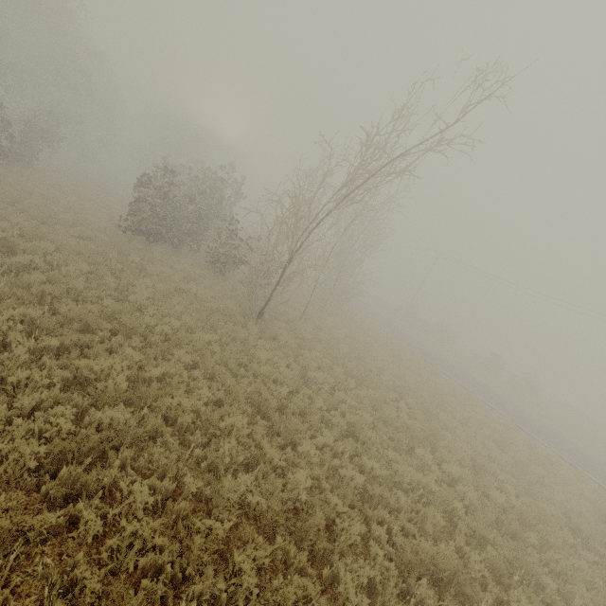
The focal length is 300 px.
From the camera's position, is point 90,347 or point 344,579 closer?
point 344,579

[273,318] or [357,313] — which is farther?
[357,313]

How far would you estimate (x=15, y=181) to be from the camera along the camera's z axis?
738 inches

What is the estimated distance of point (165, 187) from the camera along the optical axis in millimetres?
17750

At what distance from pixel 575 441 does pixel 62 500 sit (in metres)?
30.8

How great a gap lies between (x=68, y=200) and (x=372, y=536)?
25.3 metres

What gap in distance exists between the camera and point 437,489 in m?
7.27

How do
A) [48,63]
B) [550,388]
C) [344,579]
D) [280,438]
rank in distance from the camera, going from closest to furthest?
[344,579]
[280,438]
[48,63]
[550,388]

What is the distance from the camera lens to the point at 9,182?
17.3 meters

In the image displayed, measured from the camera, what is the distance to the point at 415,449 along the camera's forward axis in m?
10.2

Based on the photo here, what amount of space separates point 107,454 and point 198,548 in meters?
2.33

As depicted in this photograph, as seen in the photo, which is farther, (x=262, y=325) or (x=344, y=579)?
(x=262, y=325)

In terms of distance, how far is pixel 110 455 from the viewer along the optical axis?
480 cm

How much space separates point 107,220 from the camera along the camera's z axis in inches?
782

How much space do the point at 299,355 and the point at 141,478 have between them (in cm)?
902

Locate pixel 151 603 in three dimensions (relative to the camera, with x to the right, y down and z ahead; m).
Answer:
(-1.84, 3.66, 3.69)

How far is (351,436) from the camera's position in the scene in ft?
30.0

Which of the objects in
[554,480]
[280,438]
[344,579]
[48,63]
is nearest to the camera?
[344,579]

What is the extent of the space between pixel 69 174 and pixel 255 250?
2949 cm

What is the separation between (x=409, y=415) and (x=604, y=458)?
69.3 ft
